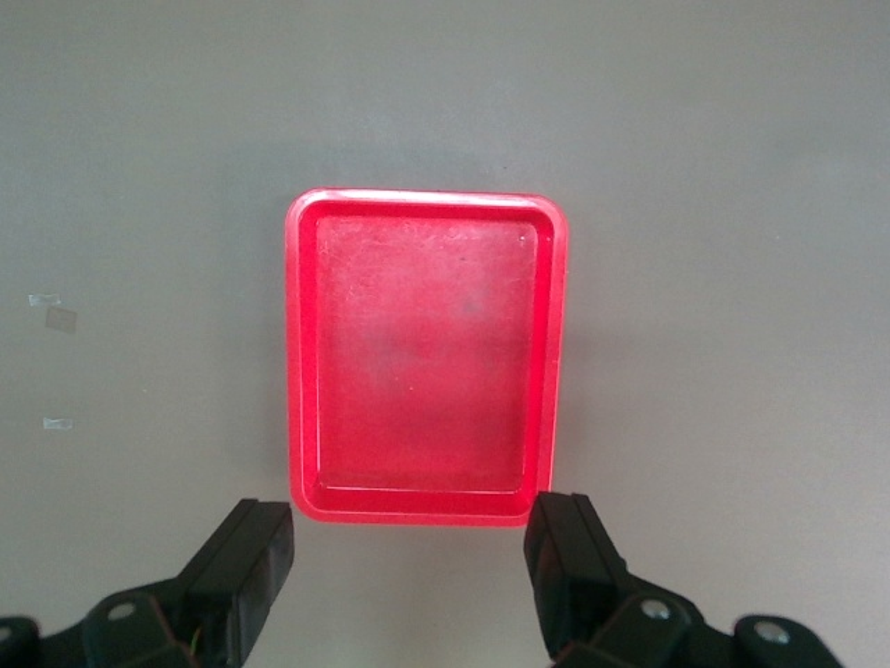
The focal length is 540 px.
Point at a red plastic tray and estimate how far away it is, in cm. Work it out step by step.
Pixel: (424, 295)
Edge pixels: (416, 522), (427, 192)
Size in pixels = sqrt((427 - 416)^2 + (522 - 192)^2) = 330 px
Physical size: about 32.8 cm
Depth = focal length * physical size / size in pixels = 540 * 32.8 / 330 = 53.7 cm
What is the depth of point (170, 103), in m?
0.508
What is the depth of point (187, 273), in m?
0.536
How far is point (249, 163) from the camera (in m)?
0.518
